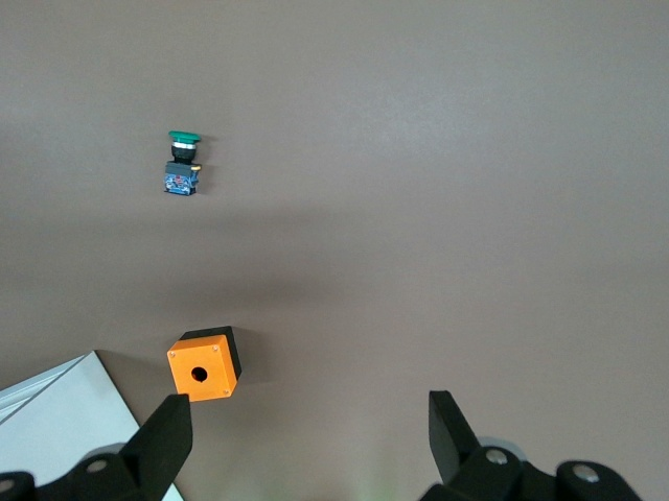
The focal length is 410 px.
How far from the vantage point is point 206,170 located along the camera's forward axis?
539mm

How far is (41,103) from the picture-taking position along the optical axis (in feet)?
1.711

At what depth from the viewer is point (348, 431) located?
62.6 centimetres

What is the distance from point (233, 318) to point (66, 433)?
0.790 feet

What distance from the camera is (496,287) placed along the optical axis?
57.0cm

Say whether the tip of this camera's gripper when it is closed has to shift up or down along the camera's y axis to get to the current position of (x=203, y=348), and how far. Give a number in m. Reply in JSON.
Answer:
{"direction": "down", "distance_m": 0.066}

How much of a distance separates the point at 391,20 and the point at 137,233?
436 mm

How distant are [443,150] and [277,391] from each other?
423 millimetres

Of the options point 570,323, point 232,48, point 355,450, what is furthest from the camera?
point 355,450

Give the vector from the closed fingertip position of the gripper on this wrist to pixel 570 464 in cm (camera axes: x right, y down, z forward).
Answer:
(6.8, -0.8, -6.6)

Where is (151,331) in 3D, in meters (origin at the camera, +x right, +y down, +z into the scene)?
(-0.273, 0.116, 0.591)

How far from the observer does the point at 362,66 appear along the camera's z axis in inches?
19.94

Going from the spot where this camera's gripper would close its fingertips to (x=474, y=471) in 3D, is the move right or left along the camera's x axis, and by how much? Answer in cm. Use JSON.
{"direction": "right", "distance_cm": 4.5}

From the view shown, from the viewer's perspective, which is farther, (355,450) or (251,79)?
(355,450)

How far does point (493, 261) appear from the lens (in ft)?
1.842

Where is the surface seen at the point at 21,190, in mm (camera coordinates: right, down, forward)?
(-430, -84, 547)

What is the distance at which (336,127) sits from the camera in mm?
524

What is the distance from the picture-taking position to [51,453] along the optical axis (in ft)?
1.524

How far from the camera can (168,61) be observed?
50.8 cm

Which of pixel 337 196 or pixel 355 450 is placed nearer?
pixel 337 196

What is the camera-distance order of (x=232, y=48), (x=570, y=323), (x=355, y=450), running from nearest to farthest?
(x=232, y=48) → (x=570, y=323) → (x=355, y=450)

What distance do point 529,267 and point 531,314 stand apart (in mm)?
71

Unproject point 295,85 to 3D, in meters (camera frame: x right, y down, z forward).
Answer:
(-0.053, -0.213, 0.513)

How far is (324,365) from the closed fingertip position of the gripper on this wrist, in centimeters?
45.1

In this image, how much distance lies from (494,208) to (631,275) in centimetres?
22.2

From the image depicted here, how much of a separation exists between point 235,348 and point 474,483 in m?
0.538

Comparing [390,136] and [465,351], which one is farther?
[465,351]
